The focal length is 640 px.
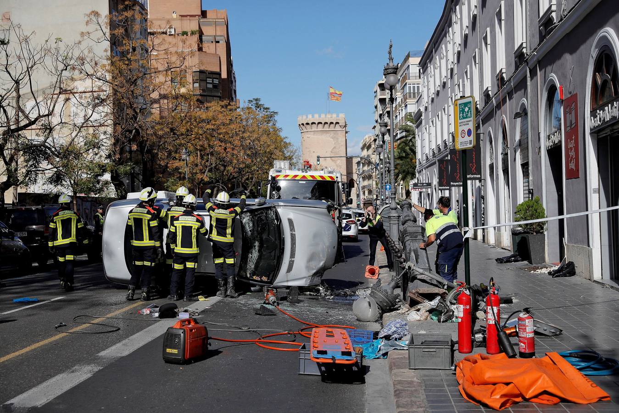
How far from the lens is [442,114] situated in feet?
129

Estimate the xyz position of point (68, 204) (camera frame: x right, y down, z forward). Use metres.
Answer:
(-5.06, -0.04, 13.44)

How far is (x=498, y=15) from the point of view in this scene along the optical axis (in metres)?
22.0

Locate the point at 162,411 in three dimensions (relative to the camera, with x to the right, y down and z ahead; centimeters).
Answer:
(-116, 162, 505)

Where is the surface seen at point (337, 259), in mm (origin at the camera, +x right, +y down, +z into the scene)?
(541, 1000, 12180)

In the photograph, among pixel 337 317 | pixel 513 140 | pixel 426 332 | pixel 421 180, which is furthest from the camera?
pixel 421 180

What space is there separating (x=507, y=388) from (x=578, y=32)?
10547mm

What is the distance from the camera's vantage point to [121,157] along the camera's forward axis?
30156 mm

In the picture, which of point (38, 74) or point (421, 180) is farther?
point (421, 180)

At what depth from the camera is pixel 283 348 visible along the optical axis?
7516mm

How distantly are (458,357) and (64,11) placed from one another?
1745 inches

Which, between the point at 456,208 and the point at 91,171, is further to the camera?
the point at 456,208

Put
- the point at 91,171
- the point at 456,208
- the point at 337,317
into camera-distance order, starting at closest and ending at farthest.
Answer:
the point at 337,317
the point at 91,171
the point at 456,208

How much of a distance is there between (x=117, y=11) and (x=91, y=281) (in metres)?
34.9

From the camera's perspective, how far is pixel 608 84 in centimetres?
1162

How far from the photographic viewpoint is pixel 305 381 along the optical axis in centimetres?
607

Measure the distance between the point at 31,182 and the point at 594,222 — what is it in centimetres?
2342

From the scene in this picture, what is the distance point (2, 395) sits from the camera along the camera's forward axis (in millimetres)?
5449

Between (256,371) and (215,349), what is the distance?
110cm

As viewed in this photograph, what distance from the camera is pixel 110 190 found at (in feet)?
104

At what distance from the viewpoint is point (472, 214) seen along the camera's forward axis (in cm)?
3094

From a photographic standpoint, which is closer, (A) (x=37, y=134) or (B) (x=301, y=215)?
(B) (x=301, y=215)

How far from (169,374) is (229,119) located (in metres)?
42.7
